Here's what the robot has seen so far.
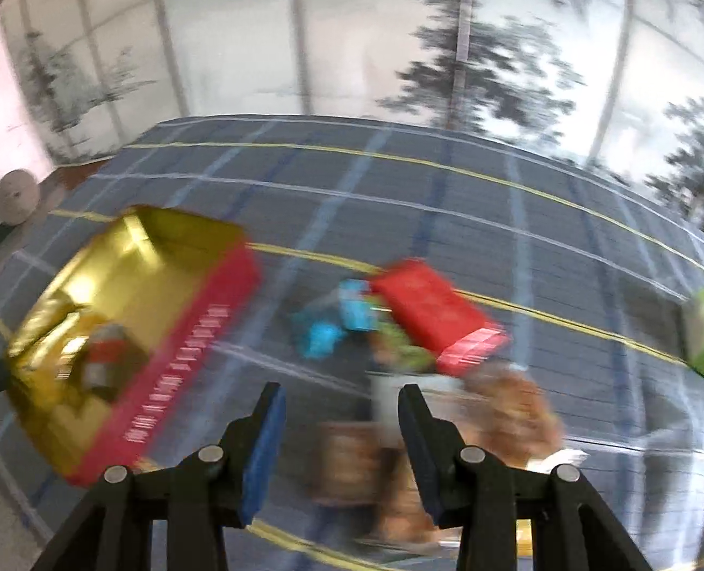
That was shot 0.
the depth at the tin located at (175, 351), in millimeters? 196
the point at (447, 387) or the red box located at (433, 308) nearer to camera point at (447, 387)
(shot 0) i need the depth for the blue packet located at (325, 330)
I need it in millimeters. 228
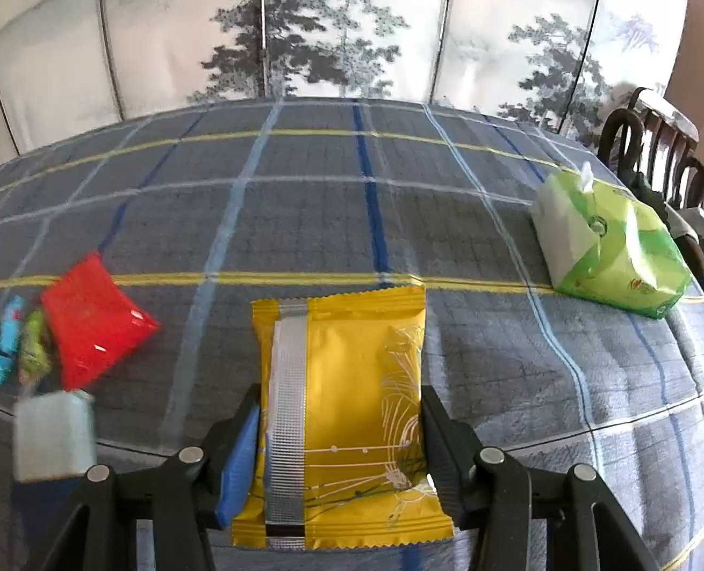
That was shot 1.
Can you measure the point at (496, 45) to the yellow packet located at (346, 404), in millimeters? 1082
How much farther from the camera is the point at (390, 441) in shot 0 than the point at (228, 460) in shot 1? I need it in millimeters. 104
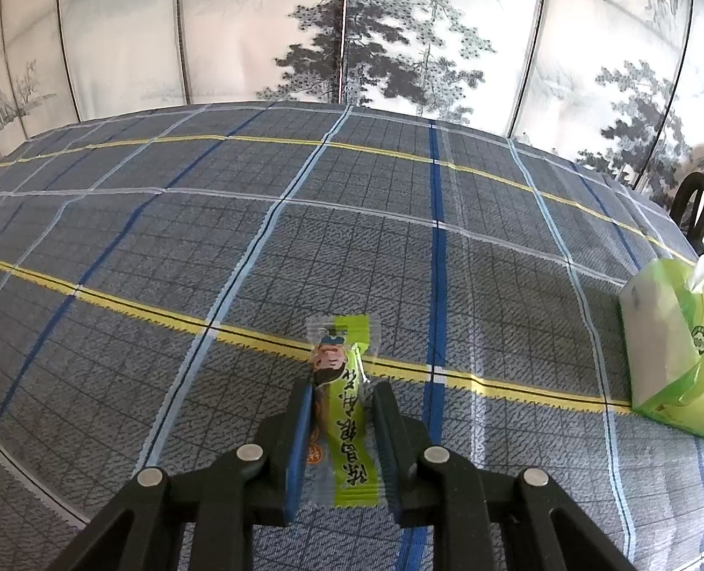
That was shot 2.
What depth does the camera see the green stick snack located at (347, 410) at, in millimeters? 106
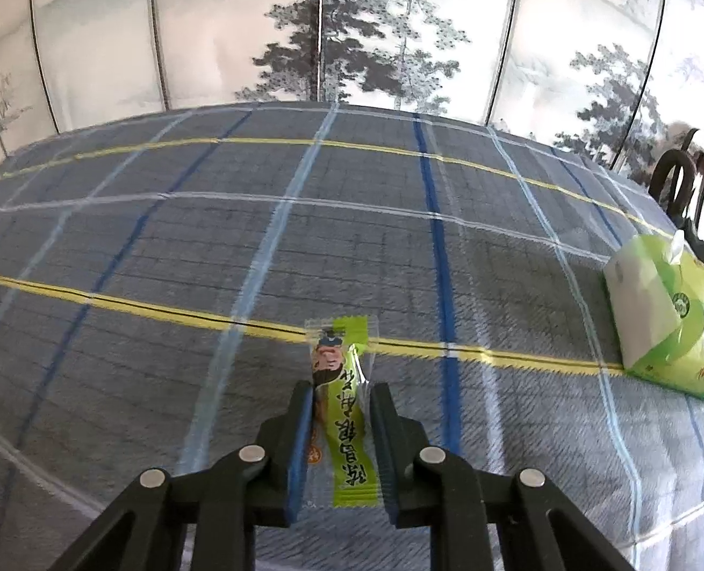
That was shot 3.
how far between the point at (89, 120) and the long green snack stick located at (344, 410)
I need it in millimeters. 1277
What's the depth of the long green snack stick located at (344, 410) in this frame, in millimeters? 106
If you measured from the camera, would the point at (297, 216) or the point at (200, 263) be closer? point at (200, 263)
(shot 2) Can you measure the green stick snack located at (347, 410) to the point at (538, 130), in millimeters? 1001
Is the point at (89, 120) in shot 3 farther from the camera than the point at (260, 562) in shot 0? yes
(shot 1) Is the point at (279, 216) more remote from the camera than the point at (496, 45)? no
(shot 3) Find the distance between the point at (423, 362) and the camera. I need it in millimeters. 149
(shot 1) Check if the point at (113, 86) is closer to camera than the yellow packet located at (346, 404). no
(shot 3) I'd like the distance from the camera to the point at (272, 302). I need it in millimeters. 167
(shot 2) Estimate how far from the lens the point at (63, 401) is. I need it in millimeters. 105
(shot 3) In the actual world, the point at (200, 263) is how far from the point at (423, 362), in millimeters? 137
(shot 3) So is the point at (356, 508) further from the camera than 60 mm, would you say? yes
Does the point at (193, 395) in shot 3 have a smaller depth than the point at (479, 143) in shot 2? yes
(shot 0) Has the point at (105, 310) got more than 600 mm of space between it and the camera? no
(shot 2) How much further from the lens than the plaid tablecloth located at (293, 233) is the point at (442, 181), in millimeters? 65
